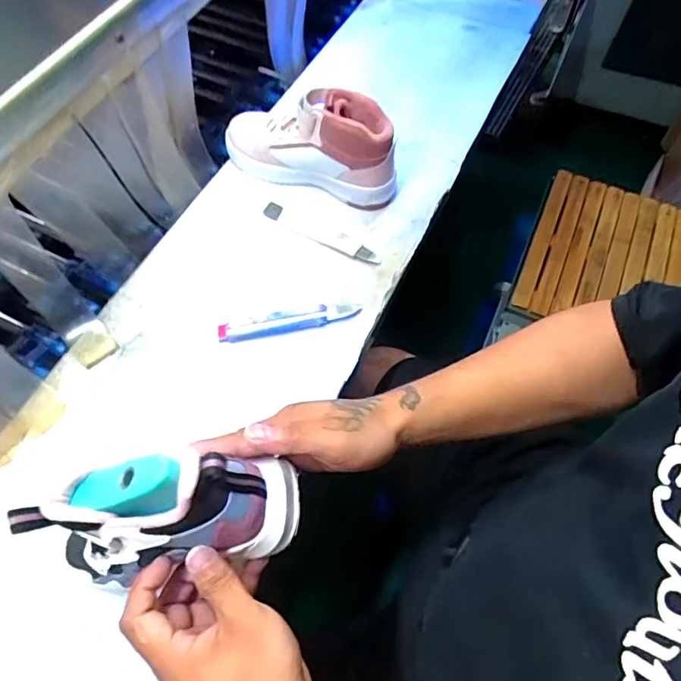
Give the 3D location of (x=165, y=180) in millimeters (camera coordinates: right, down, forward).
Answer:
(-223, -204, 636)

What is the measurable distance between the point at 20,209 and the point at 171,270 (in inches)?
6.88

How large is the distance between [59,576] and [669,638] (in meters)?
0.494

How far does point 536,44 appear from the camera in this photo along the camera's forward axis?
6.052ft

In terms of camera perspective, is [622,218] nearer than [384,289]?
No

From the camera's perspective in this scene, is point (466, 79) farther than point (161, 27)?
Yes

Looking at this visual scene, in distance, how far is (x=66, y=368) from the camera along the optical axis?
1.828ft

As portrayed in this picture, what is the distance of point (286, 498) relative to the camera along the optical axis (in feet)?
1.230

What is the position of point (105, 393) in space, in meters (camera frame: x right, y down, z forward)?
(-0.258, 0.058, 0.546)

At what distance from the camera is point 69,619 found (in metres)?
0.459

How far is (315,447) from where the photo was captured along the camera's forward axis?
13.44 inches

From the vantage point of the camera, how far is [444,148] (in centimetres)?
108.3

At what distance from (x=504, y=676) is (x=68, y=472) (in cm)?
43.8

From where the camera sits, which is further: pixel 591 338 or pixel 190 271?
pixel 190 271

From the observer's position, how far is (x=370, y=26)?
34.50 inches

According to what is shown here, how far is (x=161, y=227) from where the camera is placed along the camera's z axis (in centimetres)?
67.2

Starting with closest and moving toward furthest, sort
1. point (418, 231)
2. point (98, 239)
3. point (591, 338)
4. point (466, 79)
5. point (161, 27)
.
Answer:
1. point (591, 338)
2. point (161, 27)
3. point (98, 239)
4. point (418, 231)
5. point (466, 79)

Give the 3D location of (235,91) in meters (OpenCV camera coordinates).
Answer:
(-0.175, -0.416, 0.832)

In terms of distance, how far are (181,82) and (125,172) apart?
0.124m

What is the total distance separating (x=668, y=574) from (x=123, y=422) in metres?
0.491

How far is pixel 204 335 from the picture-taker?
568 mm

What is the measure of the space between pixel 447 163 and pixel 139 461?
989mm

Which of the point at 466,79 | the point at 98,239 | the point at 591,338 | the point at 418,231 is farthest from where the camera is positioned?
the point at 466,79
